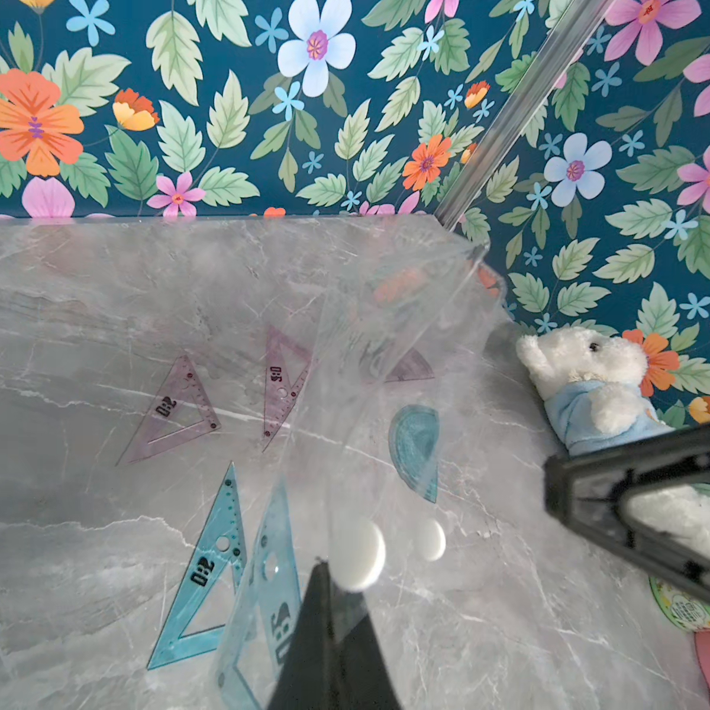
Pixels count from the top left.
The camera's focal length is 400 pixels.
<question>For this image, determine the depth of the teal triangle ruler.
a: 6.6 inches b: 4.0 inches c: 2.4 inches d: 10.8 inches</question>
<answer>d</answer>
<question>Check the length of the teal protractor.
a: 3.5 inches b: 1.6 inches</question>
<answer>a</answer>
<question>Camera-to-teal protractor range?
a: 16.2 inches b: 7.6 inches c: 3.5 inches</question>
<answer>a</answer>
